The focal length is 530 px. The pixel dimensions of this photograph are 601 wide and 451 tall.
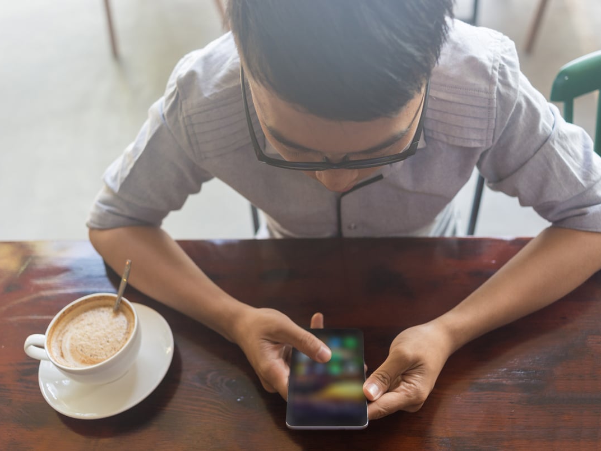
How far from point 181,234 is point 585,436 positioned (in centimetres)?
180

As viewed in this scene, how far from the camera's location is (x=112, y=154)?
101 inches

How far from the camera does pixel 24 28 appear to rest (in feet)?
11.3

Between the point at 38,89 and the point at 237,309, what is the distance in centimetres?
266

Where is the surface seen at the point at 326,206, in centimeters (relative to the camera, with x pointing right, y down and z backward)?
(5, -4, -103)

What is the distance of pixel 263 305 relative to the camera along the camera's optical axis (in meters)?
0.91

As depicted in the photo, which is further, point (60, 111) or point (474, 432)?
point (60, 111)

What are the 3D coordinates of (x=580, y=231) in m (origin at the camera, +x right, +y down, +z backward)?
(0.48, 0.01, -0.91)

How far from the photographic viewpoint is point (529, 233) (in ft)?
7.05

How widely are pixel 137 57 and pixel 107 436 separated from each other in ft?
8.89

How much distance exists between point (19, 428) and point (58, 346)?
0.13m

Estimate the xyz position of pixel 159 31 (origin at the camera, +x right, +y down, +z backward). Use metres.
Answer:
(-0.86, -1.18, -3.24)

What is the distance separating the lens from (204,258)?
100 cm

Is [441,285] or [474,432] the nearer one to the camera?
[474,432]

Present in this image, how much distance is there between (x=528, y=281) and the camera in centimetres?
86

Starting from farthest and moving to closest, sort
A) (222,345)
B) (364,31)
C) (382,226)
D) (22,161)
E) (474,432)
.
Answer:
(22,161) > (382,226) > (222,345) > (474,432) > (364,31)

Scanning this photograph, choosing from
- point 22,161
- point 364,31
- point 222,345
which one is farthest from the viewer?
point 22,161

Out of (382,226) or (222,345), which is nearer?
(222,345)

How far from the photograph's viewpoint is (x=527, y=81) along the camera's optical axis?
89 cm

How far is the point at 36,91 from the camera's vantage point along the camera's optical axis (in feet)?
9.73

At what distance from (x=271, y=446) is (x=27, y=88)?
9.53 ft

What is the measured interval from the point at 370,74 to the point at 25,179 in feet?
7.81

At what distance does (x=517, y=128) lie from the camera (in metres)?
0.86
